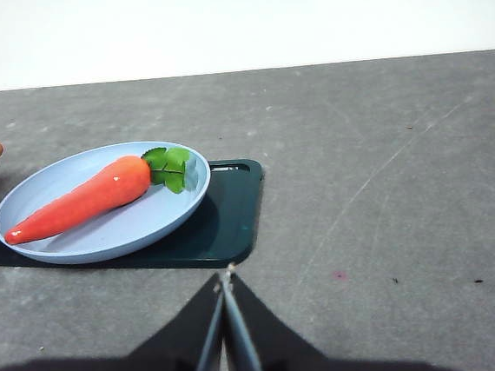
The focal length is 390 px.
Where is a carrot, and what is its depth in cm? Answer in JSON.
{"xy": [125, 178], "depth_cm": 36.0}
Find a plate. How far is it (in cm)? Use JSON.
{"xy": [128, 228], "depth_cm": 35.3}
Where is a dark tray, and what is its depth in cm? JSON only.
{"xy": [215, 238], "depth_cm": 33.0}
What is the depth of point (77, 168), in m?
0.427
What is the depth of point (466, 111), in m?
0.473
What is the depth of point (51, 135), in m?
0.592
